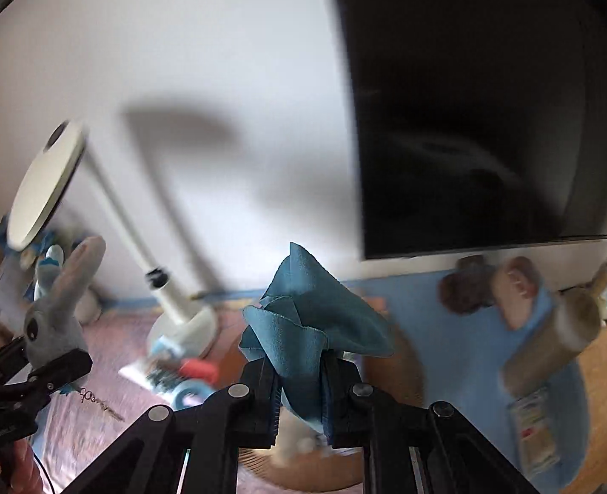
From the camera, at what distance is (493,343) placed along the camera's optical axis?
334mm

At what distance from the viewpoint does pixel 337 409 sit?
6.6 cm

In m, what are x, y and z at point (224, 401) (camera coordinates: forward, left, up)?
(0.063, 0.022, -0.044)

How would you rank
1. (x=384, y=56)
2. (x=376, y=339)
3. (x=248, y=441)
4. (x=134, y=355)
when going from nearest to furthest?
(x=248, y=441), (x=376, y=339), (x=384, y=56), (x=134, y=355)

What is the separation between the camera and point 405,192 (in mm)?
253

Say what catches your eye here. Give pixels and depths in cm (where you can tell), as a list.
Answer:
- blue blanket (442,337): 37.0 cm
- blue cloth (310,324)
- white floor lamp (44,183)

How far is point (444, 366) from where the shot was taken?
1.087ft

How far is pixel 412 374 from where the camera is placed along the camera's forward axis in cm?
27.2

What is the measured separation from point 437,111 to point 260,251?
0.345 metres

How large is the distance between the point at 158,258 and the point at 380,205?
1.370ft

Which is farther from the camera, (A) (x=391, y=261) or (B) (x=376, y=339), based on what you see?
(A) (x=391, y=261)

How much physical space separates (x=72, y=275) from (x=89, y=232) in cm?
42.1

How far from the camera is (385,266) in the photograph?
18.26 inches

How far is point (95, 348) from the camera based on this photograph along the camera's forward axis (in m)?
0.428

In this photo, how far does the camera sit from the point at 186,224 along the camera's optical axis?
41.0 cm

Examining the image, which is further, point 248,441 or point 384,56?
point 384,56

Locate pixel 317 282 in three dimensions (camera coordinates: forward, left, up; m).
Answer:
(0.122, -0.007, -0.016)

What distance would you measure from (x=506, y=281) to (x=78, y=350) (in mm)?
549
